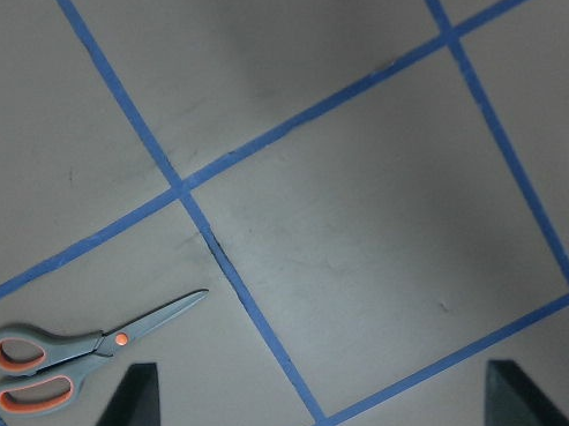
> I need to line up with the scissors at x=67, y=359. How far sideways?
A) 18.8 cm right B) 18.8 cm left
B)
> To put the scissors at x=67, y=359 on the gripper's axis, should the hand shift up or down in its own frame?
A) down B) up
A)
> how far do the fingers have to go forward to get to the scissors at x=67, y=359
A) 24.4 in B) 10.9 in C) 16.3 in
B)
